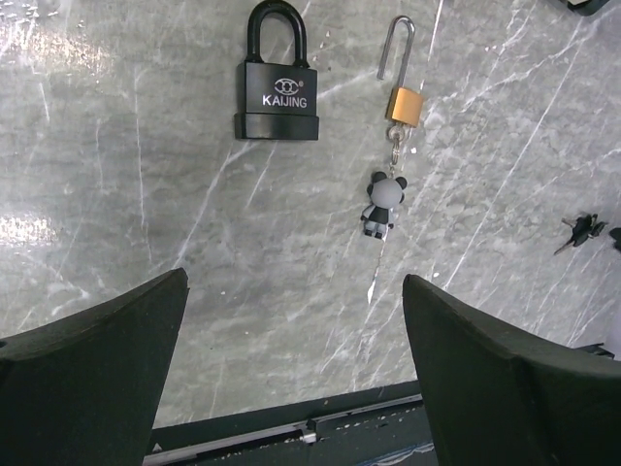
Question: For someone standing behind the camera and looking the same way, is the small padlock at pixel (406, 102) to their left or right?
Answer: Right.

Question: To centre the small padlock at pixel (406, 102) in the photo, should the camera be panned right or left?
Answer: Right.

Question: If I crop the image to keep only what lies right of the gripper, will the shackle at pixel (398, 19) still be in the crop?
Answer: Yes.

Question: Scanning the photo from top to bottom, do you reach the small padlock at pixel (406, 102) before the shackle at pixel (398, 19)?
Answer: No.

